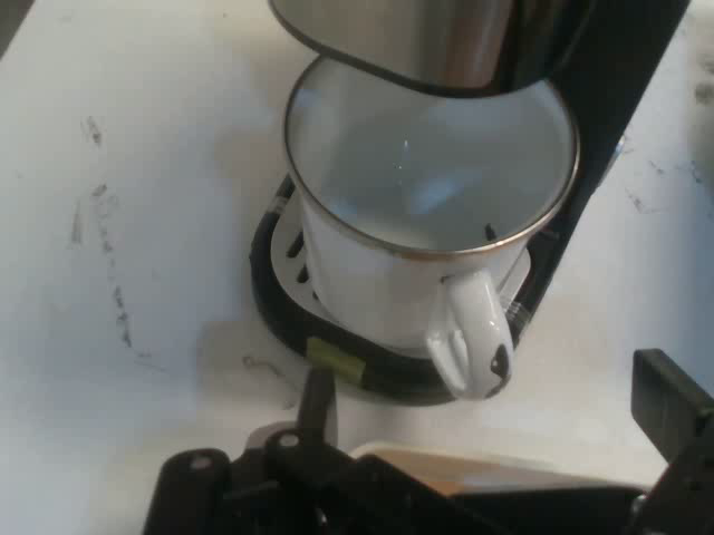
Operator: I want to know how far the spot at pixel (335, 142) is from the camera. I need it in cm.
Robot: Roughly 20.6 centimetres from the viewpoint.
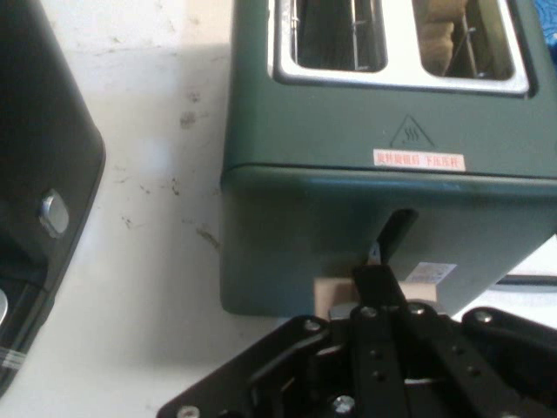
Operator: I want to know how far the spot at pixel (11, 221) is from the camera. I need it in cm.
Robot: Roughly 24.4 centimetres from the viewpoint.
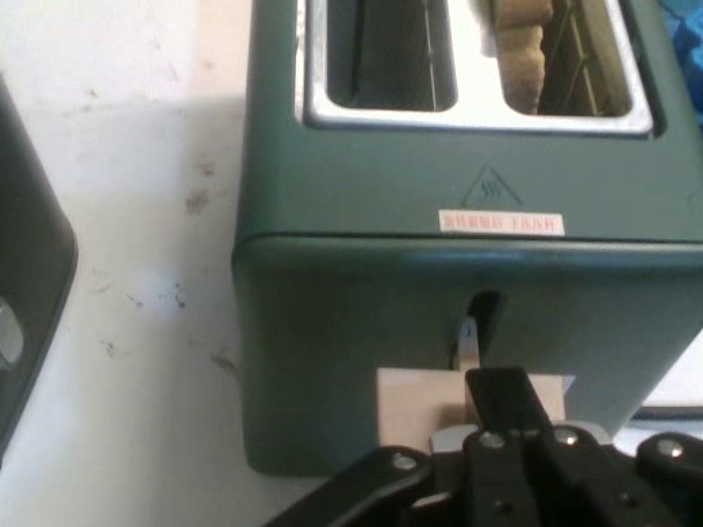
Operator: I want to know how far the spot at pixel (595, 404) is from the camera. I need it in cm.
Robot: Roughly 25.7 centimetres from the viewpoint.
